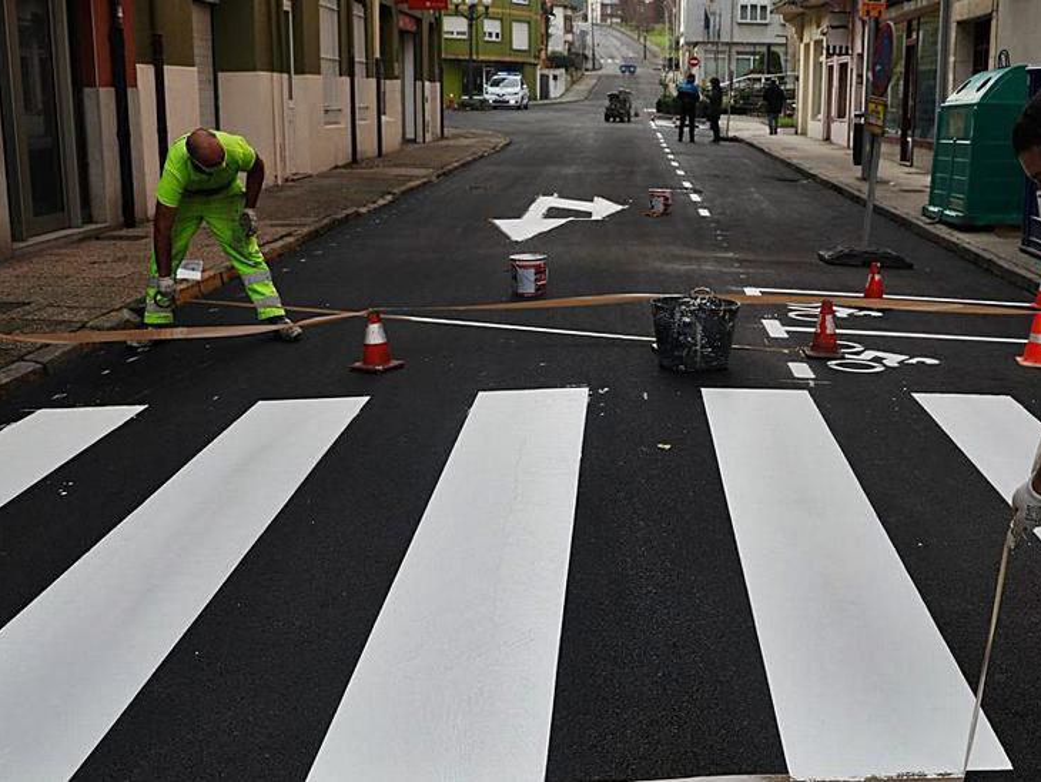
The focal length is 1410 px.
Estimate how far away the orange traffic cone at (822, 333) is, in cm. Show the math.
Opposite edges: (823, 299), (823, 359)
Real span ≈ 39.1 cm
Span in pixels = 359 − 299 = 60 px
Distance = focal length × real span ÷ span in pixels = 1410 × 39.1 ÷ 60 = 918.9 cm
